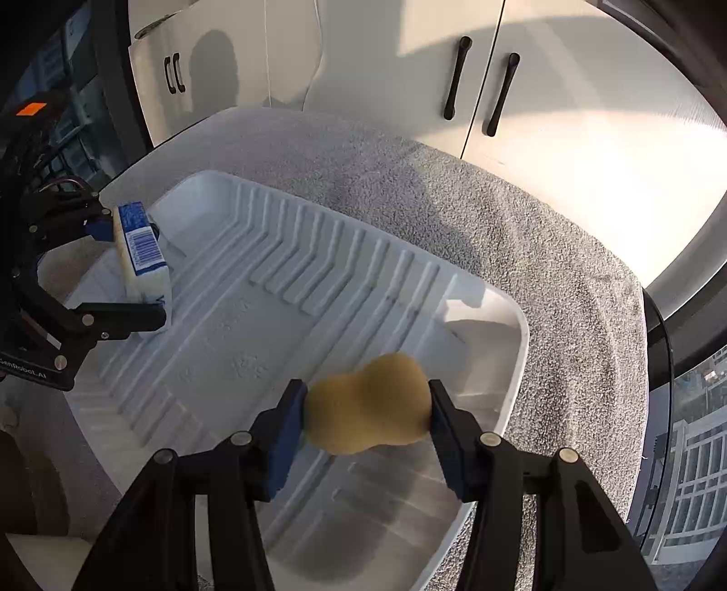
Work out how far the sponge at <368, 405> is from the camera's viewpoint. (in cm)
9.9
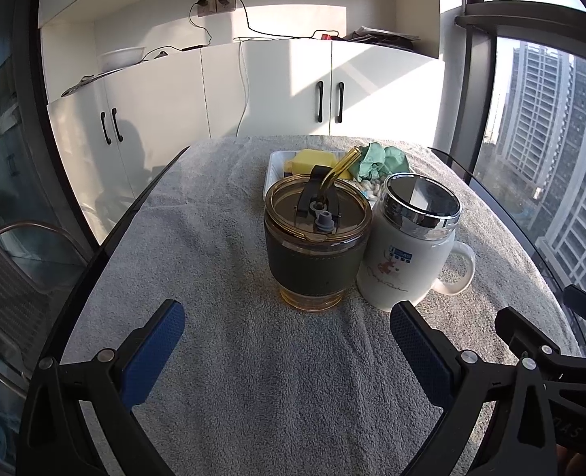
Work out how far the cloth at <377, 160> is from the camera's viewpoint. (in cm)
35.5
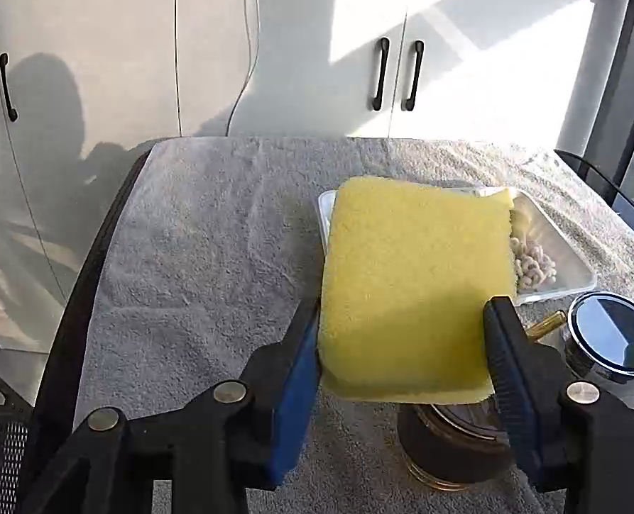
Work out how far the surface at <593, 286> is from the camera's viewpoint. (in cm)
38.5
